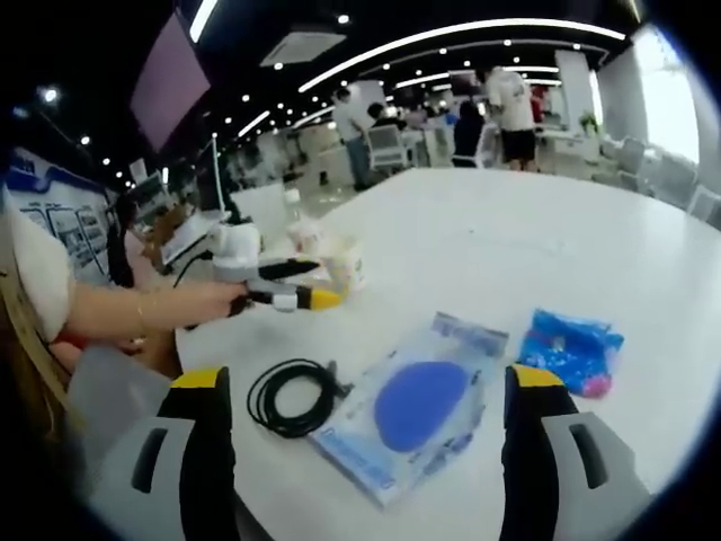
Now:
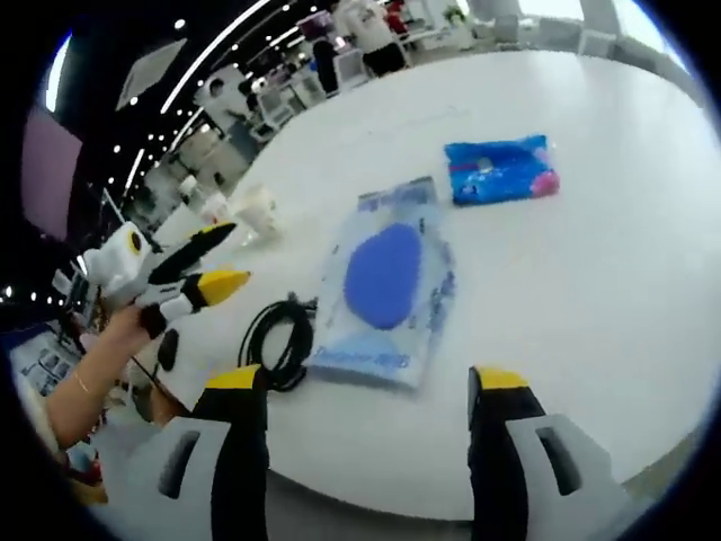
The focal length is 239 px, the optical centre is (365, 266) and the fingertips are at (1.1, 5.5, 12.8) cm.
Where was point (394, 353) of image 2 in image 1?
[386, 472]
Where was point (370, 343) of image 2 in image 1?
[372, 451]
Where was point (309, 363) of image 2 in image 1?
[314, 436]
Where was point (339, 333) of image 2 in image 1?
[353, 427]
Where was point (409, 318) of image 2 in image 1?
[414, 453]
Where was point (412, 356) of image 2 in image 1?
[396, 484]
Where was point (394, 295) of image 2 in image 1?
[414, 427]
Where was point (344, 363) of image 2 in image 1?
[341, 456]
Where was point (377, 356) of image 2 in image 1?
[371, 467]
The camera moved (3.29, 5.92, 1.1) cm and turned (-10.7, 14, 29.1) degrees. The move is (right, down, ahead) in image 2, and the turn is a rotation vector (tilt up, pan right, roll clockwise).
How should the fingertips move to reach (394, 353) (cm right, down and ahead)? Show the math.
In image 1: (386, 472)
Lens distortion: too large to triangulate
Depth by eye ≈ 17.5 cm
Right of the camera ≈ 2.3 cm
Down from the camera ≈ 6.7 cm
From the fingertips = (right, down, depth) - fingertips = (2.3, 6.7, 17.5) - (1.1, 5.5, 12.8) = (1.2, 1.2, 4.7) cm
If I closed now, would that point be between the fingertips? no
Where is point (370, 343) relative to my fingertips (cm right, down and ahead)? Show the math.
In image 1: (372, 451)
Lens distortion: too large to triangulate
Depth by eye ≈ 19.4 cm
Right of the camera ≈ 0.4 cm
Down from the camera ≈ 6.5 cm
From the fingertips = (right, down, depth) - fingertips = (0.4, 6.5, 19.4) - (1.1, 5.5, 12.8) = (-0.7, 1.0, 6.6) cm
If I closed now, would that point be between the fingertips? no
